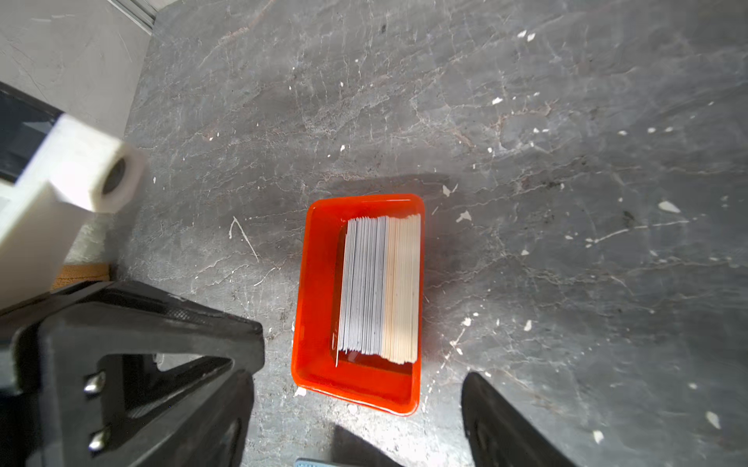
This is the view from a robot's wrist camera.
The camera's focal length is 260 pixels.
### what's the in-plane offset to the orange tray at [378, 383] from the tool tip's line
1.6 cm right and 8.4 cm down, then it's aligned.

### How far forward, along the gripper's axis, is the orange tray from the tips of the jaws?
About 5.9 cm along the axis.

